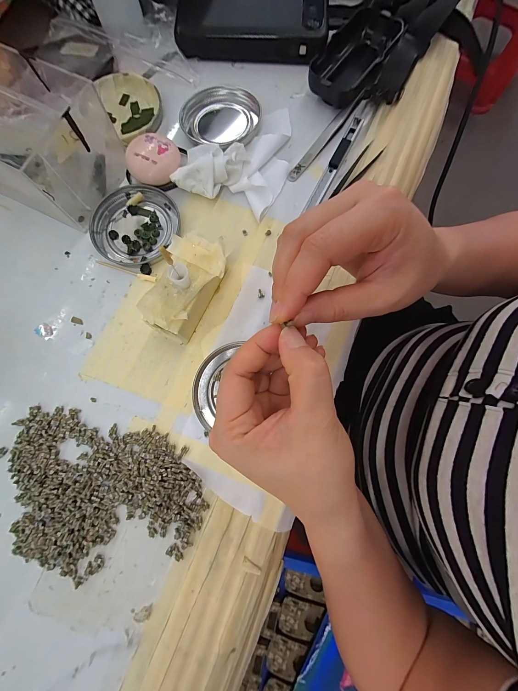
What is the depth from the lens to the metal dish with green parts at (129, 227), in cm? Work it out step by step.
Opposite edges: (89, 227), (180, 227)
Real span across the line of sight: about 8.4 cm
Span in the image = 180 - 89 = 91 px
Focal length: about 270 px
Depth = focal length * real span / span in the image = 270 * 8.4 / 91 = 24.9 cm
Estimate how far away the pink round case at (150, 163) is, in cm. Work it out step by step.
Opposite edges: (125, 159), (180, 159)
Real span across the line of sight: about 5.2 cm
Span in the image = 180 - 125 = 55 px
Depth = focal length * real span / span in the image = 270 * 5.2 / 55 = 25.5 cm
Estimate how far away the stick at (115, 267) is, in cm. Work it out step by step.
Opposite edges: (96, 263), (157, 279)
Real span across the line of sight: about 5.6 cm
Span in the image = sqrt((157 - 96)^2 + (279 - 263)^2) = 63 px
Depth = focal length * real span / span in the image = 270 * 5.6 / 63 = 24.0 cm
